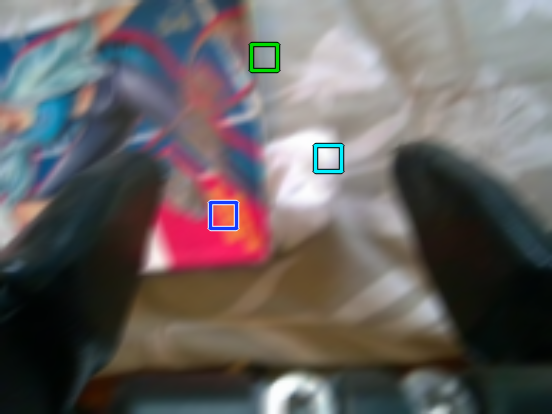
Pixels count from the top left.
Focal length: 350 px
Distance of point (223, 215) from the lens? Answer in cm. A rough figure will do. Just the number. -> 17
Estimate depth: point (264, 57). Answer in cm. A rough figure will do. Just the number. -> 17
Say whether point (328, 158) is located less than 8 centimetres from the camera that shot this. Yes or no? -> no
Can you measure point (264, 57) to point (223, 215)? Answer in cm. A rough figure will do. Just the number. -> 8
